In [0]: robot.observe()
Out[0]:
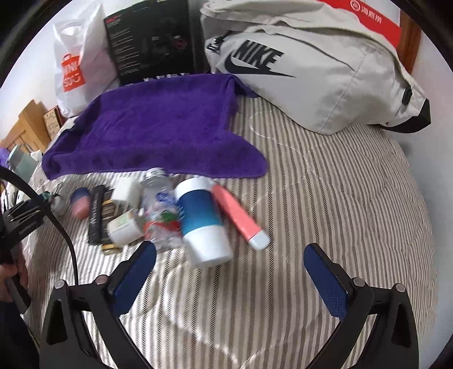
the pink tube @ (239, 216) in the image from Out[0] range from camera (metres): 0.16
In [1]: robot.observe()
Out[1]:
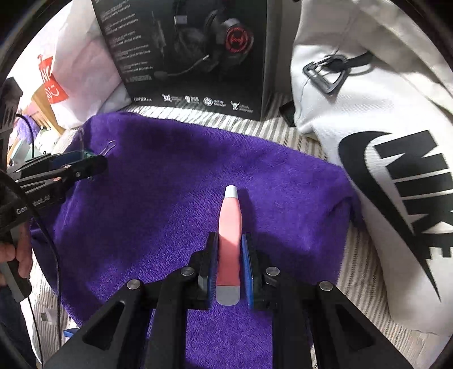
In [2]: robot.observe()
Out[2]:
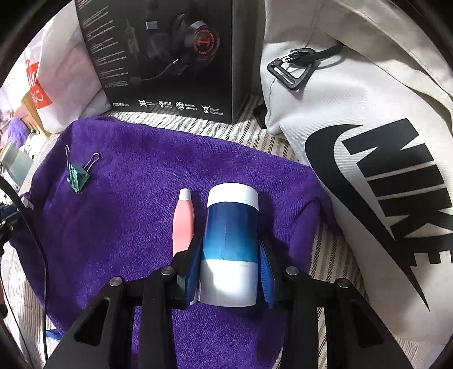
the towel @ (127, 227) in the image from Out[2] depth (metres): 0.13
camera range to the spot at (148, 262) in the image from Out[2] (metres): 0.12
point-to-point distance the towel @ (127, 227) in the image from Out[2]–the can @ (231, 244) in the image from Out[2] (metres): 0.10
